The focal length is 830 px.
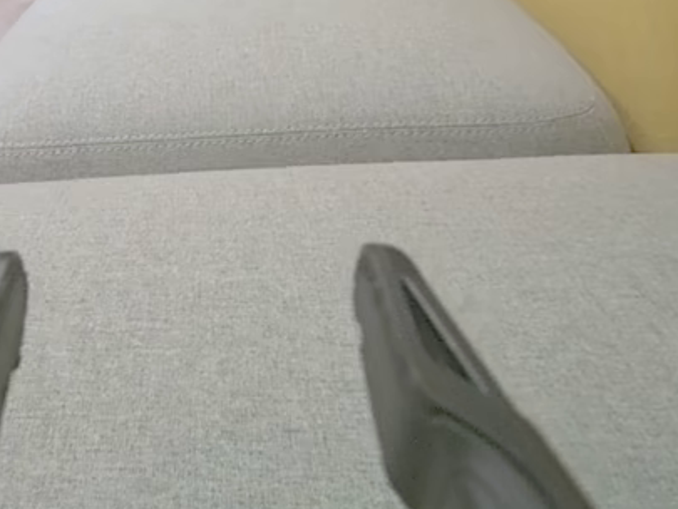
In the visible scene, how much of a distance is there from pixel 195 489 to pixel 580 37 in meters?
0.656

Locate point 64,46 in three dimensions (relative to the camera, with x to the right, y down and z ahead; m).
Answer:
(-0.242, -0.185, 0.696)

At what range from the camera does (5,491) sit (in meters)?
0.236

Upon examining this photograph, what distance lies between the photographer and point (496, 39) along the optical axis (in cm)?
71.6

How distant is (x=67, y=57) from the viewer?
0.674 metres

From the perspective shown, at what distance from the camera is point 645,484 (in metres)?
0.260

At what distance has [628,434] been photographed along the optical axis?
278 millimetres

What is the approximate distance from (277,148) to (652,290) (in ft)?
1.034

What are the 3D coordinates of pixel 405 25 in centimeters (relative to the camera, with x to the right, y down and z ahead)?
(5.5, -19.5, 71.9)

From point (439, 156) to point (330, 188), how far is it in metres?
0.201

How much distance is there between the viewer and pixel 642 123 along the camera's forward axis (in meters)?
0.682

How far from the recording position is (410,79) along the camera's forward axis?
2.110 ft

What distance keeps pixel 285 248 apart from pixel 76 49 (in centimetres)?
41.9

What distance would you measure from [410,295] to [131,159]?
52.8 centimetres

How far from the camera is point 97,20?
0.744 m

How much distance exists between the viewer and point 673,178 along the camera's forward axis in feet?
1.506

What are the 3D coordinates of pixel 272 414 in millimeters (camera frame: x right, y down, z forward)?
(-22, 52, 271)
